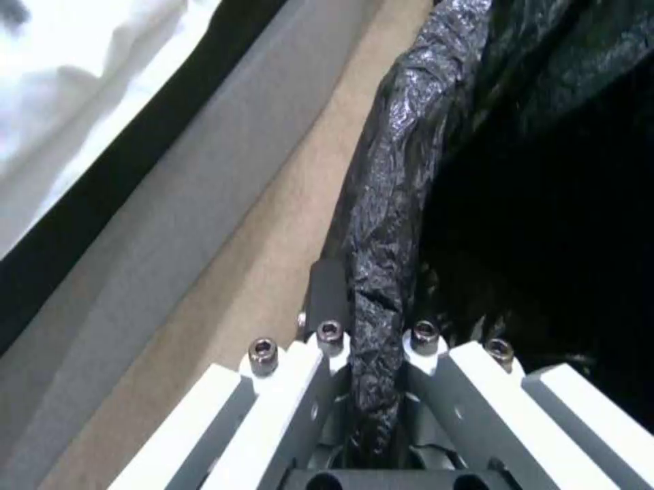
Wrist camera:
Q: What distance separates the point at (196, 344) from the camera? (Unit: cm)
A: 50.3 centimetres
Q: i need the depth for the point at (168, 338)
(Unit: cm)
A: 51.3 centimetres
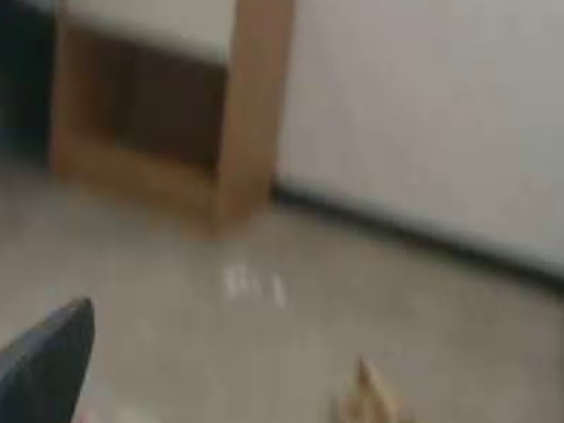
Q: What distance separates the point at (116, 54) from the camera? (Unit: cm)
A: 163.1 centimetres
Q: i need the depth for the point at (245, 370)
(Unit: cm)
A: 98.0 centimetres
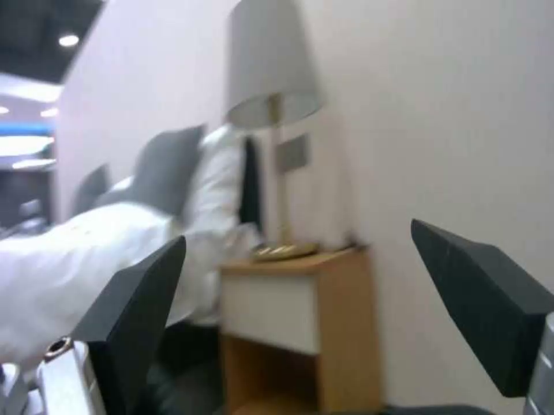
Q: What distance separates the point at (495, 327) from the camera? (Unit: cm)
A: 8.2 centimetres
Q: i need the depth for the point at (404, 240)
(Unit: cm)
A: 84.8 centimetres
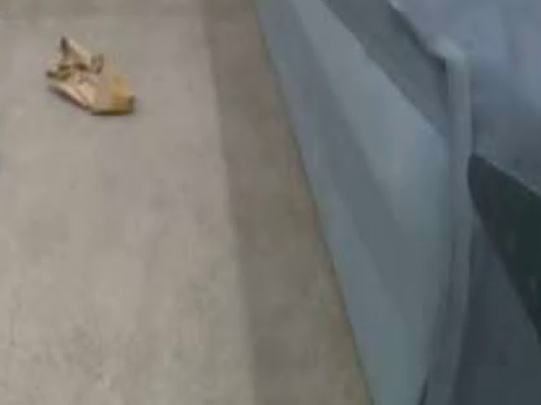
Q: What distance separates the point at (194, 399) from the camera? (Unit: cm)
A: 65.0 centimetres
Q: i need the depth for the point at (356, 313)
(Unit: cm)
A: 65.2 centimetres
